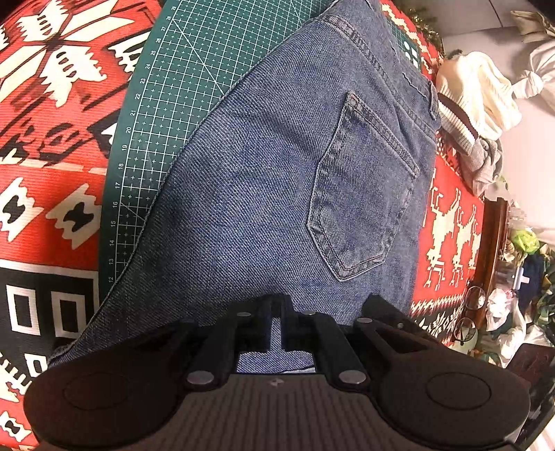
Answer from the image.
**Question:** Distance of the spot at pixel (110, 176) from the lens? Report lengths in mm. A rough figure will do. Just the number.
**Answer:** 111

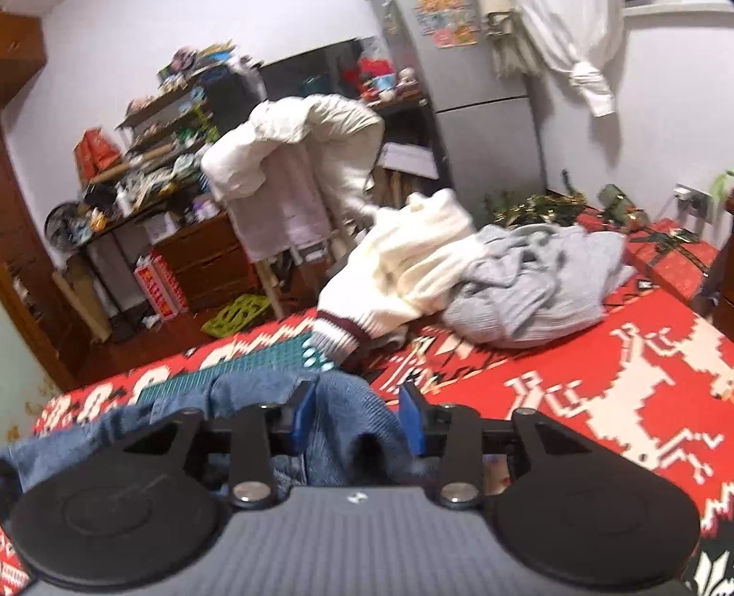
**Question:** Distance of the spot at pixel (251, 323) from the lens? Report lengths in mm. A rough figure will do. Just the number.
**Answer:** 1506

